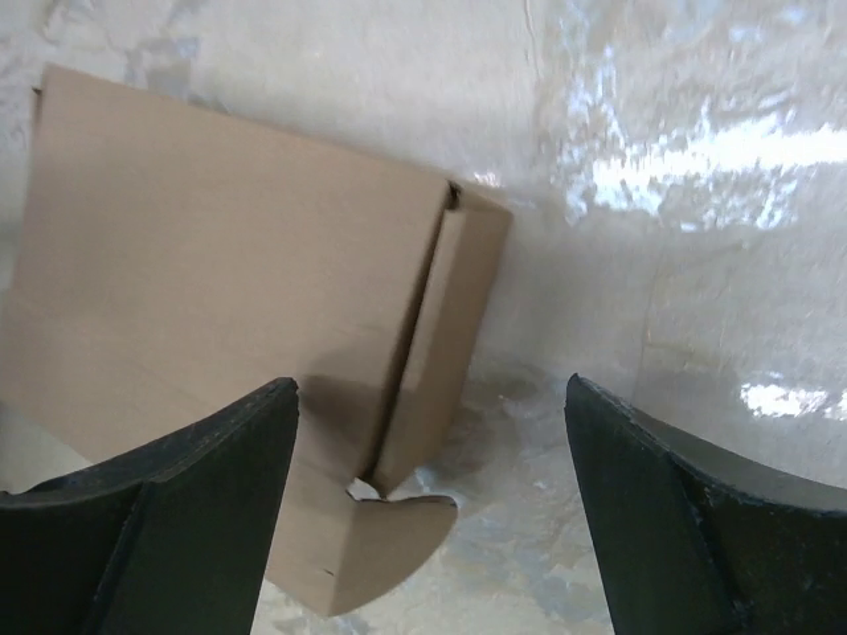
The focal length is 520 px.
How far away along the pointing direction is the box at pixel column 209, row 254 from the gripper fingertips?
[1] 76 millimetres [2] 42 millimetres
[2]
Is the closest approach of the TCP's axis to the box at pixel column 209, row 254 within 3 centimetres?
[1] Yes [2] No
[2]
